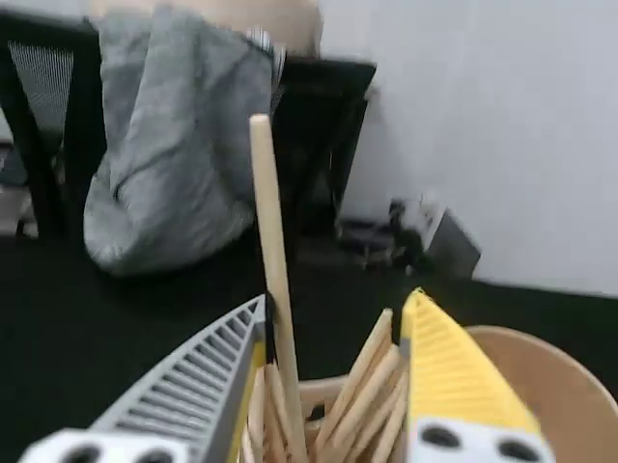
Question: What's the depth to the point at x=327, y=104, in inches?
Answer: Depth: 22.8 in.

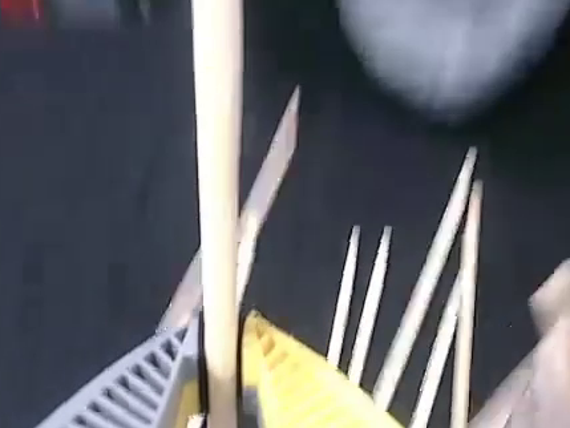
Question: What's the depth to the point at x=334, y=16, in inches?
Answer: Depth: 17.6 in.

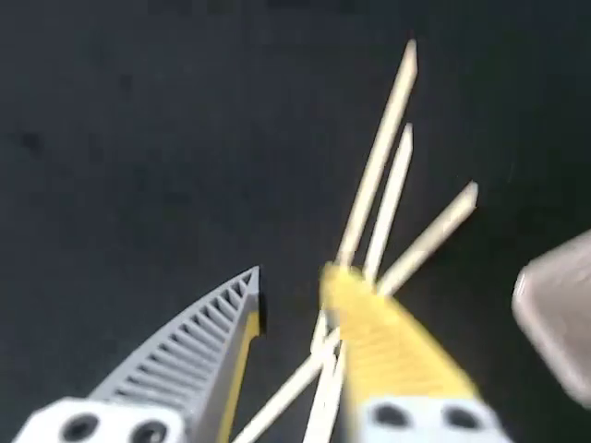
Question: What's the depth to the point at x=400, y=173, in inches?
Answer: Depth: 10.0 in.

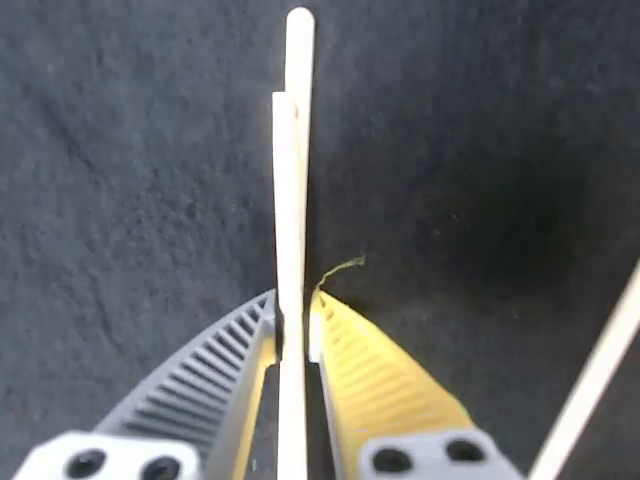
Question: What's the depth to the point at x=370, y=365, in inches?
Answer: Depth: 4.1 in.

